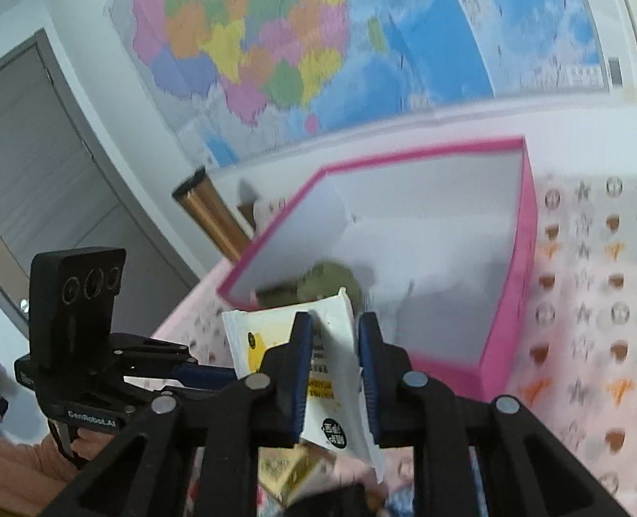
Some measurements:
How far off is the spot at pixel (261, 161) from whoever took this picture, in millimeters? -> 588 mm
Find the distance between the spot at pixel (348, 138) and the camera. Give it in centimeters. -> 42.0 cm
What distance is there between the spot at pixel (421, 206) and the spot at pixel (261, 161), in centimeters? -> 34.5 cm
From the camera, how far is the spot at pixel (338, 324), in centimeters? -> 11.7 cm
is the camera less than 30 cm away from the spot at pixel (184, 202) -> no
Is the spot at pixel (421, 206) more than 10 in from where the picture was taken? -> yes
